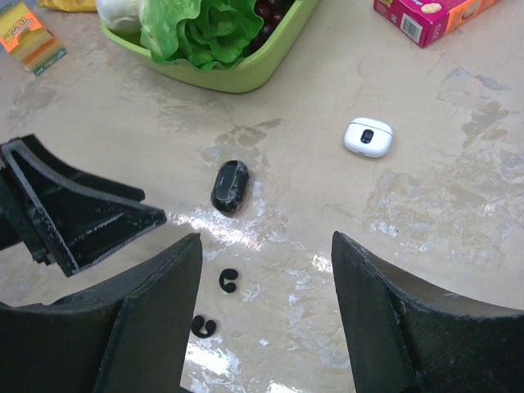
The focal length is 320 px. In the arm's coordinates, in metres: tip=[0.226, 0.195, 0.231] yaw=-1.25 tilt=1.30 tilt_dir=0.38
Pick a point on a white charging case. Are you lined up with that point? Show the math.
White charging case: at (368, 137)
Spot straight below the gripper: (308, 299)
Offset right in the picture ≈ 0.081 m
Offset up in the picture ≈ 0.174 m
Picture right, in the arm's axes = (cos(yaw), sin(yaw)) = (cos(-1.25), sin(-1.25)) = (0.315, -0.949)
Picture up, in the arm's axes = (-sin(yaw), cos(yaw)) = (0.949, 0.315)
Move = offset right · picture right + offset up · picture up = 0.081 · (0.315, -0.949) + 0.174 · (0.949, 0.315) = (0.191, -0.022) m
Goal = tip + move = (0.226, 0.195) + (0.191, -0.022) = (0.417, 0.173) m
Length of the move = √(0.191² + (-0.022)²) = 0.192 m
Lined up (within 0.02 m)? 0.192 ≥ 0.02, so no
